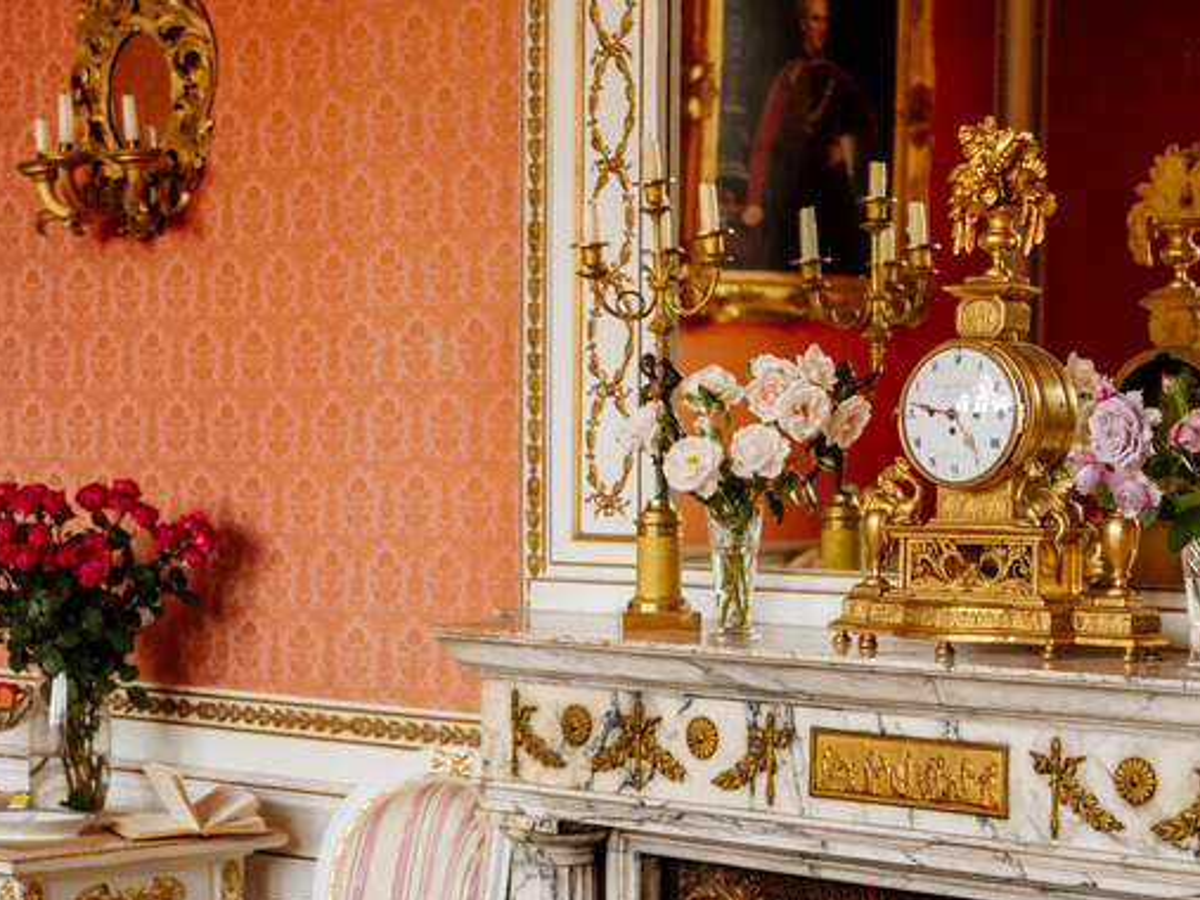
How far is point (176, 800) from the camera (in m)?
4.754
